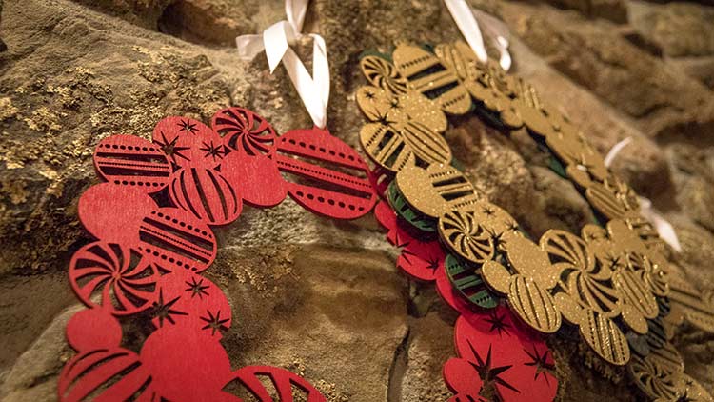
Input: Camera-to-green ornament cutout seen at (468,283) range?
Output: about 60 centimeters
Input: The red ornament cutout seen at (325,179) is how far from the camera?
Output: about 61 centimeters
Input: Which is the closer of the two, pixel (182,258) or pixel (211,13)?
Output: pixel (182,258)
